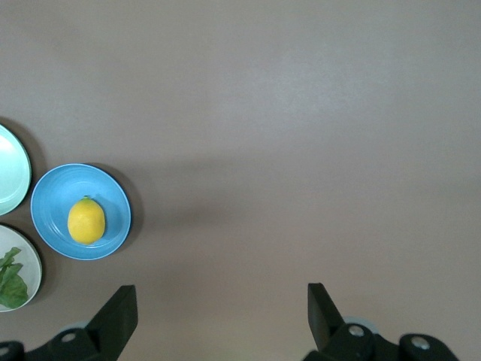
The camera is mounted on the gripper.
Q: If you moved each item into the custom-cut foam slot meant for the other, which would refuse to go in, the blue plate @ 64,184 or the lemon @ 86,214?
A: The blue plate
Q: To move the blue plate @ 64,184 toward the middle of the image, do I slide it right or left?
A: Right
